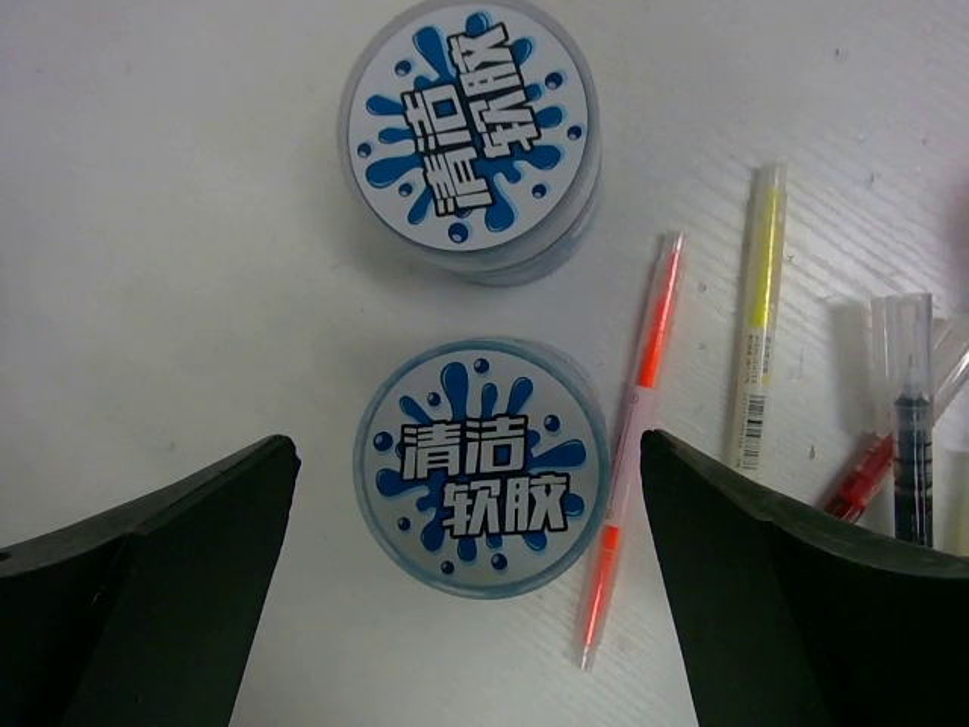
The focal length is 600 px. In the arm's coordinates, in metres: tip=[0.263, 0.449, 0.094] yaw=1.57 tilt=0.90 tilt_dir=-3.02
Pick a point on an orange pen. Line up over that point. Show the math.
Orange pen: at (641, 408)
Going straight down, the gripper lands at: (466, 445)
Offset right in the picture ≈ 0.048 m
Offset up in the picture ≈ 0.006 m
Picture right, in the arm's axes = (cos(yaw), sin(yaw)) = (cos(1.57), sin(1.57)) = (0.001, 1.000)
Picture up, in the arm's axes = (-sin(yaw), cos(yaw)) = (-1.000, 0.001)
Move = offset right × picture right + offset up × picture up = 0.048 × (0.001, 1.000) + 0.006 × (-1.000, 0.001) = (-0.006, 0.048) m
Target = tip + move = (0.263, 0.449) + (-0.006, 0.048) = (0.257, 0.497) m
Length of the move = √((-0.006)² + 0.048²) = 0.048 m
Lined up to begin with (within 0.02 m)? 0.048 ≥ 0.02, so no
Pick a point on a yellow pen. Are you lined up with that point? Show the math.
Yellow pen: at (759, 311)
Going straight down, the gripper lands at: (466, 445)
Offset right in the picture ≈ 0.086 m
Offset up in the picture ≈ 0.038 m
Picture right, in the arm's axes = (cos(yaw), sin(yaw)) = (cos(1.57), sin(1.57)) = (0.001, 1.000)
Picture up, in the arm's axes = (-sin(yaw), cos(yaw)) = (-1.000, 0.001)
Move = offset right × picture right + offset up × picture up = 0.086 × (0.001, 1.000) + 0.038 × (-1.000, 0.001) = (-0.038, 0.086) m
Target = tip + move = (0.263, 0.449) + (-0.038, 0.086) = (0.225, 0.535) m
Length of the move = √((-0.038)² + 0.086²) = 0.094 m
Lined up (within 0.02 m)? 0.094 ≥ 0.02, so no
